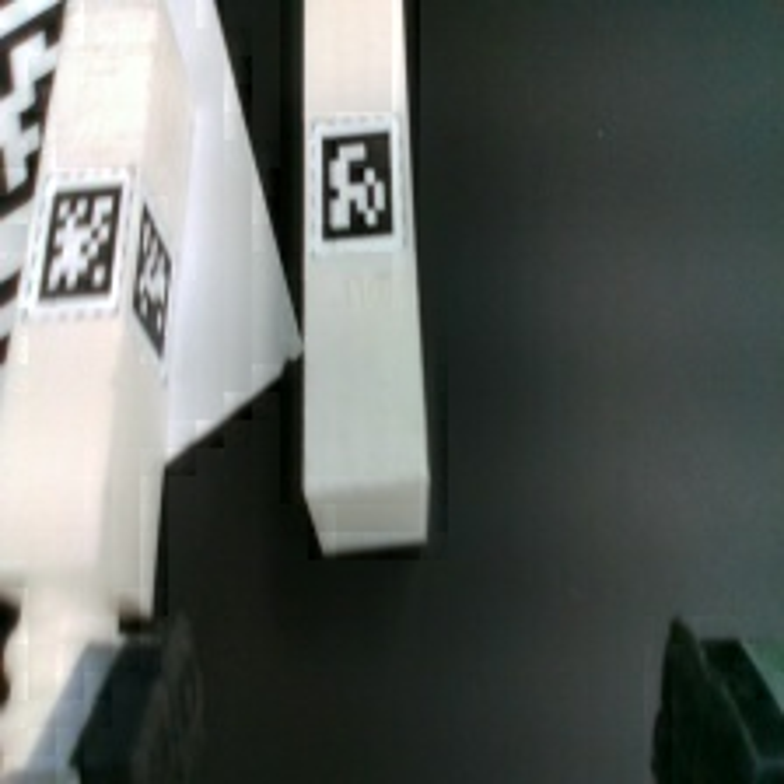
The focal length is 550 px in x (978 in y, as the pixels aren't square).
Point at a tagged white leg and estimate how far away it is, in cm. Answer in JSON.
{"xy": [369, 316], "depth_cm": 14.6}
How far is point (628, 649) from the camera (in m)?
0.151
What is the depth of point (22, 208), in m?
0.190
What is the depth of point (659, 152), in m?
0.192
